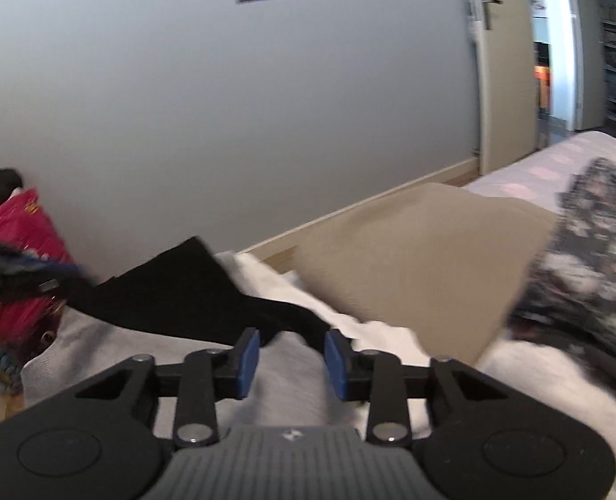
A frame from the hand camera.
Question: In this picture, how far from the camera is the spot at pixel (x=405, y=392)? Tell me briefly.
Answer: 7.0 centimetres, roughly.

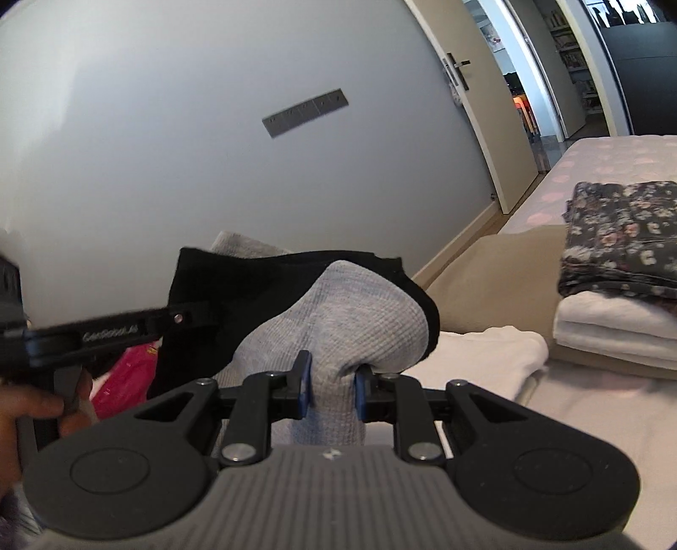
Question: In this picture, how far from the camera is the spot at pixel (x=484, y=199)? Tell me briefly.
Answer: 164.8 centimetres, roughly.

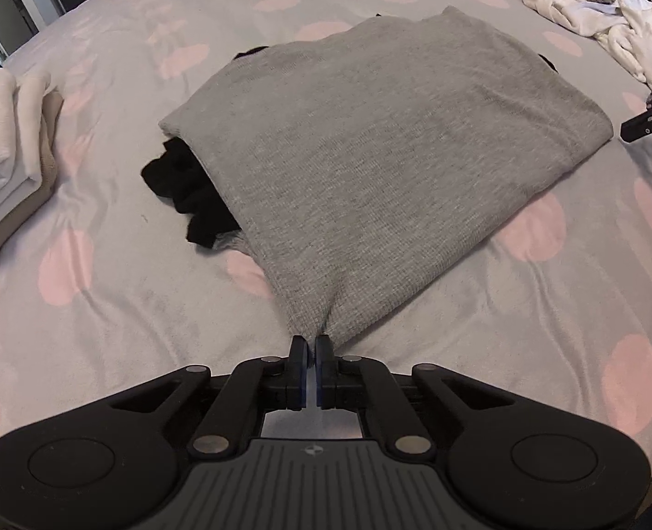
Question: In this picture, how far from the camera is the spot at pixel (x=231, y=38)? Tell me briefly.
Answer: 34.8 centimetres, roughly.

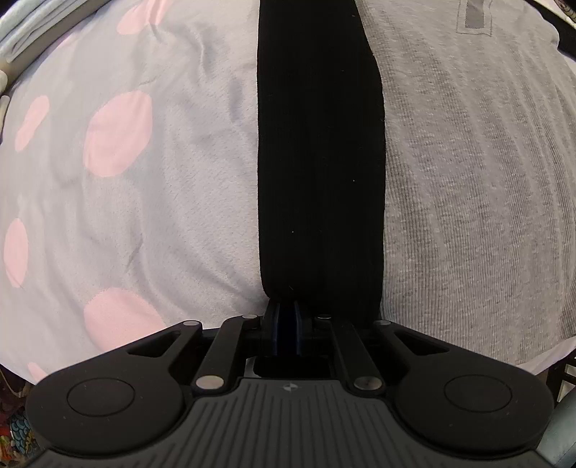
Question: In this picture, how far from the camera is the spot at pixel (x=347, y=117)? Tell me briefly.
Answer: 13.7 centimetres, roughly.

